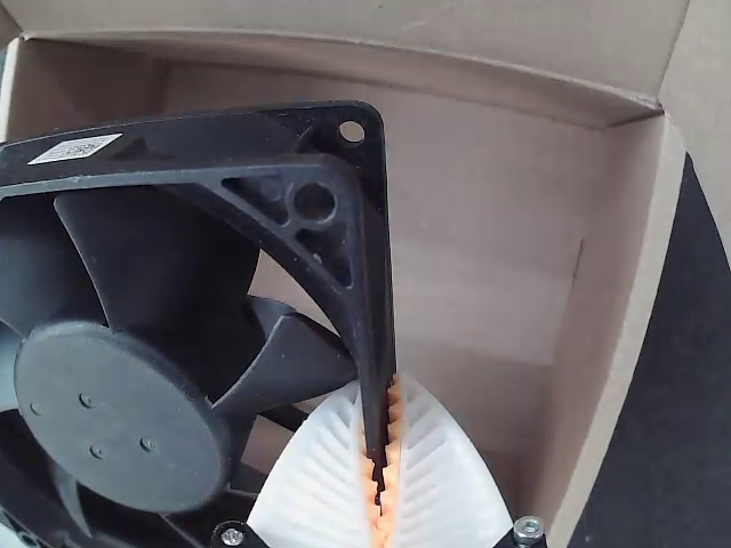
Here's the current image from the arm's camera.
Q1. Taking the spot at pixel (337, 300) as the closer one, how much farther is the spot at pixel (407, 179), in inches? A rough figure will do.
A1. 4 in

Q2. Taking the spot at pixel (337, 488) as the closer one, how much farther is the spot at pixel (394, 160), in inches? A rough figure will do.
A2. 4 in

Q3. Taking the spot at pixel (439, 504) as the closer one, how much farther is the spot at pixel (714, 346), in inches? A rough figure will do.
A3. 4 in

